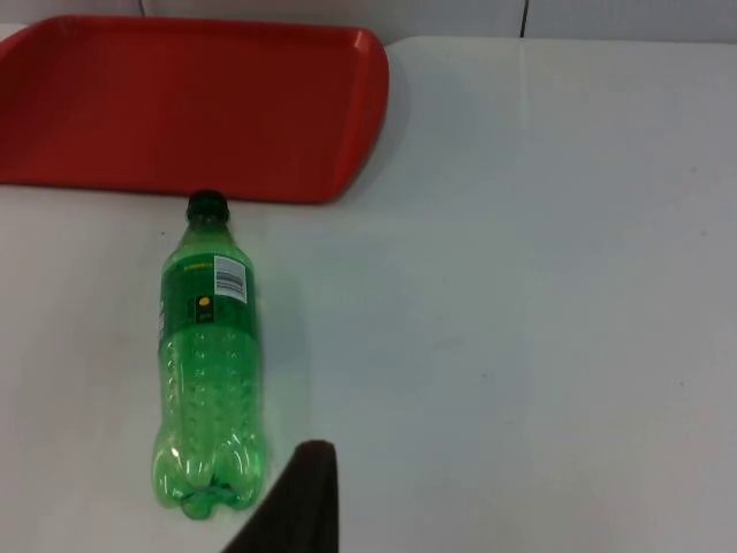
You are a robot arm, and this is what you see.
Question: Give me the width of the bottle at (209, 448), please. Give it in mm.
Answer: 60

